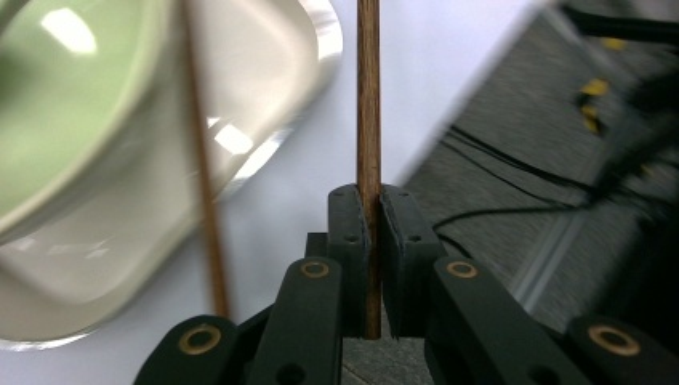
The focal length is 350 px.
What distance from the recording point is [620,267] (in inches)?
38.41

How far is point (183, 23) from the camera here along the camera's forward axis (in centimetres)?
13.1

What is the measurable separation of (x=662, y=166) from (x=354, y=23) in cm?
131.6

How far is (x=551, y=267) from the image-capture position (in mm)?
919

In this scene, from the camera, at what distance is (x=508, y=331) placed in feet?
0.177

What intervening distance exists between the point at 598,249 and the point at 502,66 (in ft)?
1.880

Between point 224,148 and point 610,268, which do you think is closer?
point 224,148

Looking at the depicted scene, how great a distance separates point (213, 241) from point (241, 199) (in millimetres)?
18

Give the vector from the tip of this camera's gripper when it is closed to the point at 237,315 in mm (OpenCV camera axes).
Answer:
(-44, 37, 10)

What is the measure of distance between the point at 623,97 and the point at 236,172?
50.88 inches

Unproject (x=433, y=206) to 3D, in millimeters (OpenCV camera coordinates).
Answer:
(232, 34, 850)

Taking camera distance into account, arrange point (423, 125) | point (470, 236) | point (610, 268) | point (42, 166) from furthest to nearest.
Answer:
point (610, 268), point (470, 236), point (423, 125), point (42, 166)

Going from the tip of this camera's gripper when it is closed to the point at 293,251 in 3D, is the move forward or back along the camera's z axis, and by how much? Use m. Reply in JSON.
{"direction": "forward", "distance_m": 0.023}

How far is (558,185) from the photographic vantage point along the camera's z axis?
0.944 m

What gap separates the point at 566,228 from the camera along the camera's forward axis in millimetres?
939

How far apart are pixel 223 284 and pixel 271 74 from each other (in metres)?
0.083

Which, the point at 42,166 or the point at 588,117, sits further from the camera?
the point at 588,117

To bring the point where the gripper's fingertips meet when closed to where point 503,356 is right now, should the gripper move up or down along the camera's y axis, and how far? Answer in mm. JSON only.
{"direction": "down", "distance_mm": 17}

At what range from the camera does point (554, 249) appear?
0.926 m

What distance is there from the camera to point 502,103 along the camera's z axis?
925 millimetres

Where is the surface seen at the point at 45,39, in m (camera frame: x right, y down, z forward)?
(-0.097, -0.051, 0.115)

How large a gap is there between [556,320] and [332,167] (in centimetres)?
102.4

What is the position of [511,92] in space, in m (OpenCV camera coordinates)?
(0.469, -0.270, 0.935)

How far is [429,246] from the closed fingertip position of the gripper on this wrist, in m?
0.037

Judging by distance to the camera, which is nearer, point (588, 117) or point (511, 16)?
point (511, 16)

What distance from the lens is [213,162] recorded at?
0.428 feet

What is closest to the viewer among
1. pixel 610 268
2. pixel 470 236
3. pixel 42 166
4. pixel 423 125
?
pixel 42 166
